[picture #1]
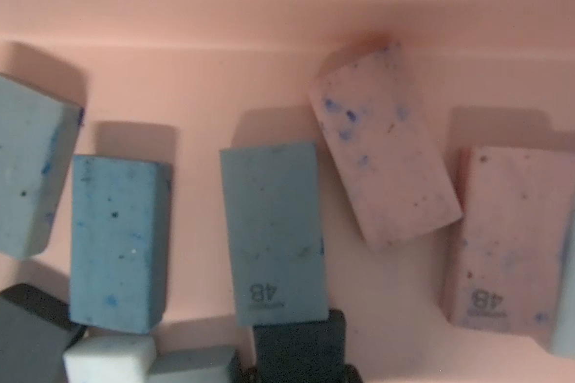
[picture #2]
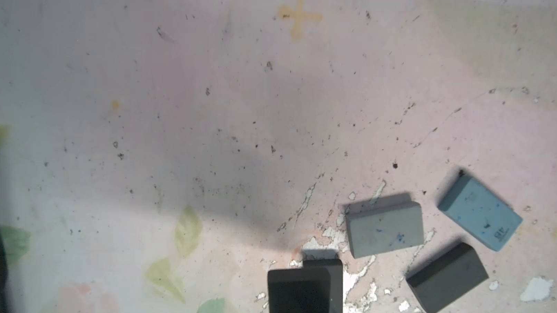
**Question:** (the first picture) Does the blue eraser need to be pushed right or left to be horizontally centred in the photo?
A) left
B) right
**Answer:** B)

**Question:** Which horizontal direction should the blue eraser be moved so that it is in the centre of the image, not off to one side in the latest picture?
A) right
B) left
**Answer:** B)

